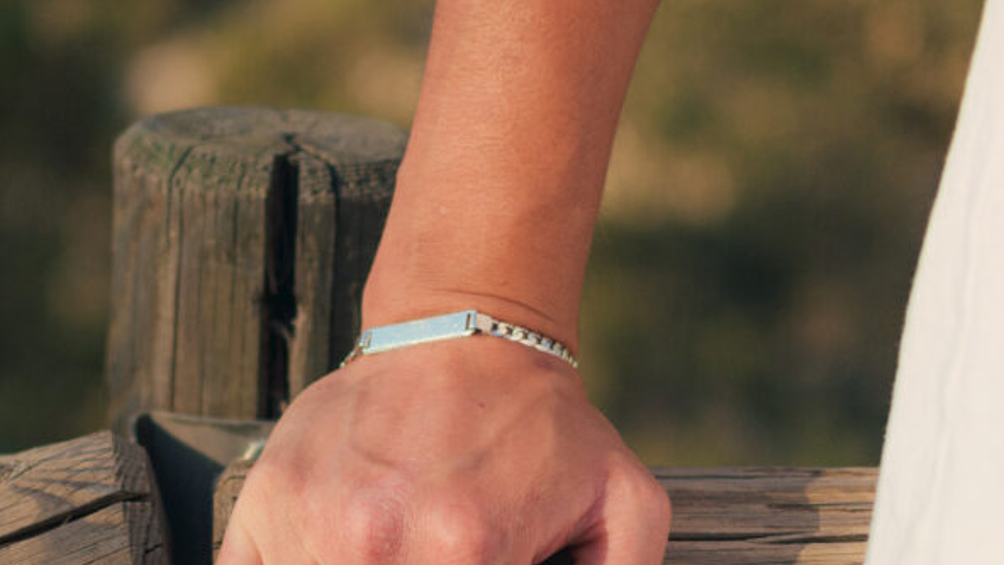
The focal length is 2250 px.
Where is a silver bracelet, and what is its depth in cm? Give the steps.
Location: (457, 331)
Endpoints: (362, 333), (570, 350)
Size in the image = √((570 − 362)² + (350 − 333)²) = 209 px
Physical size ≈ 6.0 cm
Distance from the camera = focal length × physical size / size in the image = 2250 × 6.0 / 209 = 64.6 cm
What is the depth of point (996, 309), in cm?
53.2
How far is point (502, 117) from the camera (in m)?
0.641
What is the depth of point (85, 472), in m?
0.710
